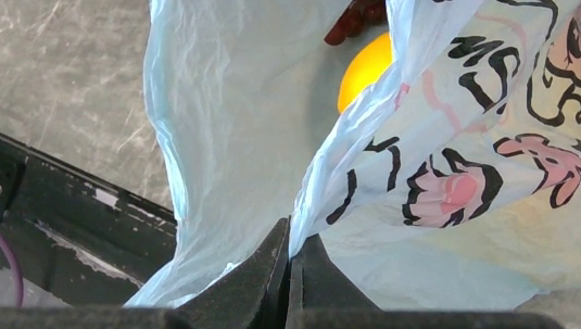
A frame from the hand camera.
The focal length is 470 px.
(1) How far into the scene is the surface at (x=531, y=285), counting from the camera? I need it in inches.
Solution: 11.0in
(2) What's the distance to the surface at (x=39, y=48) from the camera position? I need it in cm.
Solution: 53.0cm
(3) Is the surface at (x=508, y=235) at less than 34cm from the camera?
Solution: Yes
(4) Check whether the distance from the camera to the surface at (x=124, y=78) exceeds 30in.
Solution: No
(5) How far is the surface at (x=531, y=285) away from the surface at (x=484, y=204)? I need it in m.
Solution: 0.106m
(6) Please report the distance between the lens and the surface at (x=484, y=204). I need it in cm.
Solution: 21.1cm
